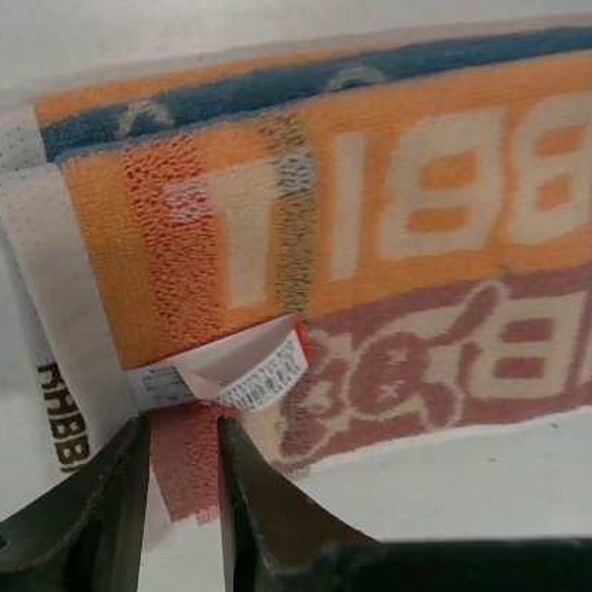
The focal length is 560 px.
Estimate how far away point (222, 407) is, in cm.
16.2
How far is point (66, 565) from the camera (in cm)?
6.4
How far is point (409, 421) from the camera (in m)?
0.186
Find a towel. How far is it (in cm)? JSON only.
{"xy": [444, 199], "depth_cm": 14.5}
